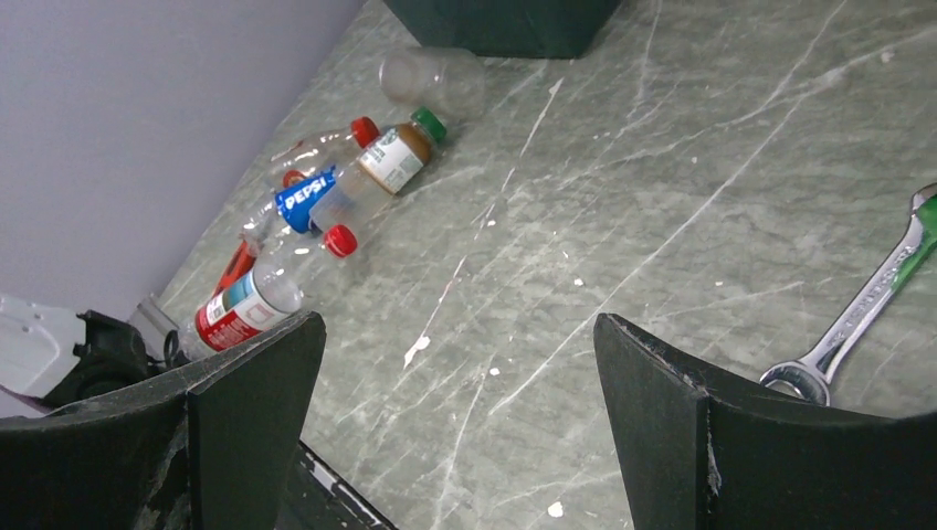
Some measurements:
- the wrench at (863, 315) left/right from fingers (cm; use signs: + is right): +22.3
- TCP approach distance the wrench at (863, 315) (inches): 2.7
